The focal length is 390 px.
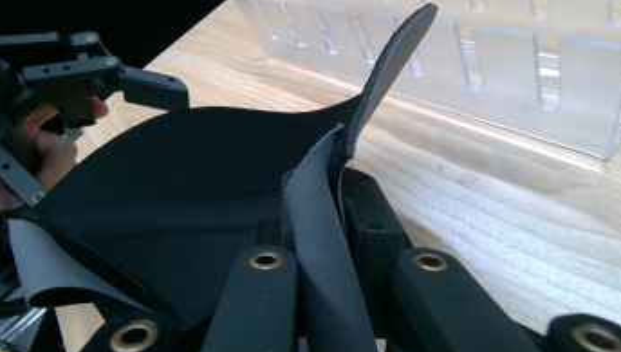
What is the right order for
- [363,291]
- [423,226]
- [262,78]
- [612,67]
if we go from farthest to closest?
[262,78] > [423,226] > [612,67] > [363,291]

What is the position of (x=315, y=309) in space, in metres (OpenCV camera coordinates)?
(0.001, 0.024, 0.071)

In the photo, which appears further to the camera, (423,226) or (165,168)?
(423,226)

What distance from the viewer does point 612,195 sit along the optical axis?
0.607 ft

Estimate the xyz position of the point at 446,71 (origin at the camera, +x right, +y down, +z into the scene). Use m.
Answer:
(0.077, -0.059, 0.227)

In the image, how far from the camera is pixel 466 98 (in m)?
0.232

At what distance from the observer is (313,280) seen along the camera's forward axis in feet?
0.242

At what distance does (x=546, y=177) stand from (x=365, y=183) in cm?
13.7

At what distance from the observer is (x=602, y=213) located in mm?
182

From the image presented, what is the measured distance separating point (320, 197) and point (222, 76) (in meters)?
0.337

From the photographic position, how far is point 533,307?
0.169m

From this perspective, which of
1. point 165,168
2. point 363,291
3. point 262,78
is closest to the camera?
point 363,291

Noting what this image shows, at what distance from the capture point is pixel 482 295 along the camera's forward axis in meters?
0.065

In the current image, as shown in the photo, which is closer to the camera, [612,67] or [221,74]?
[612,67]

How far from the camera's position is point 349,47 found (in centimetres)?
27.7

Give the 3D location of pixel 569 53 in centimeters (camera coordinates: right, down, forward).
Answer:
(10.6, -5.0, 16.6)

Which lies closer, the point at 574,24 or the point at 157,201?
the point at 157,201

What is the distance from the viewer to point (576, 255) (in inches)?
6.90

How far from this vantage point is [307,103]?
1.027ft

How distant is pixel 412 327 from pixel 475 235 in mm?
147

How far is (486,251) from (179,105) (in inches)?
6.85

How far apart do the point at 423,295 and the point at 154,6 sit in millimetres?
801

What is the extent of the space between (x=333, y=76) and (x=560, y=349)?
286 mm
